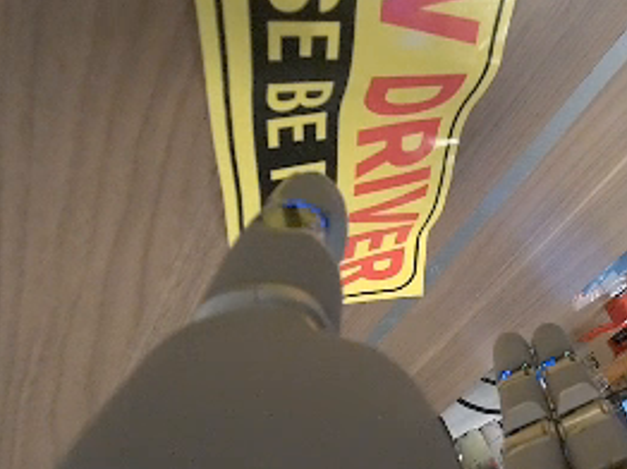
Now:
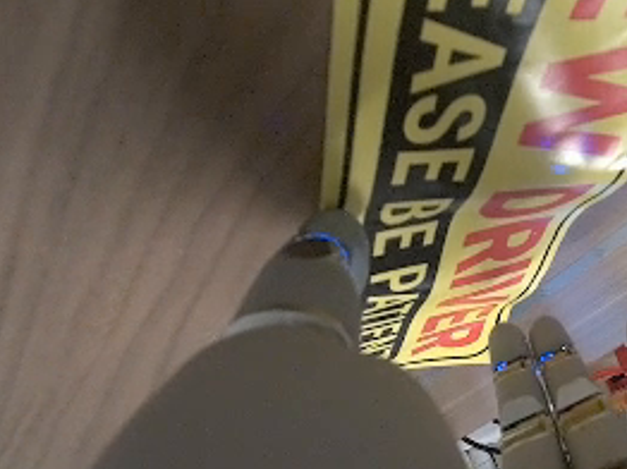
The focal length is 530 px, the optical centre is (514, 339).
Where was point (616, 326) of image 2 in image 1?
[575, 259]
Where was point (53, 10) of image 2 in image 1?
out of view
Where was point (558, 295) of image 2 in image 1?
[497, 220]
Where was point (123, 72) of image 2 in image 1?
[52, 3]
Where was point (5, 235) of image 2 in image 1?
out of view
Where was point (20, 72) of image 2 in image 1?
out of view
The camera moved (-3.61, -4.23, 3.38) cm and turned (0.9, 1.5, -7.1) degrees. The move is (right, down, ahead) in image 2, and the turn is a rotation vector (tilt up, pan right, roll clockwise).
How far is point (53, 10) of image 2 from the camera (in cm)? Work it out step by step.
Same point in image 1: out of view, so can't triangulate
Estimated depth ~ 7.5 cm
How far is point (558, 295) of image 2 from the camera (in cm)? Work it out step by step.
Same point in image 1: (497, 220)
Lens distortion: small, but non-square pixels can throw off triangulation
Estimated depth ~ 29.9 cm
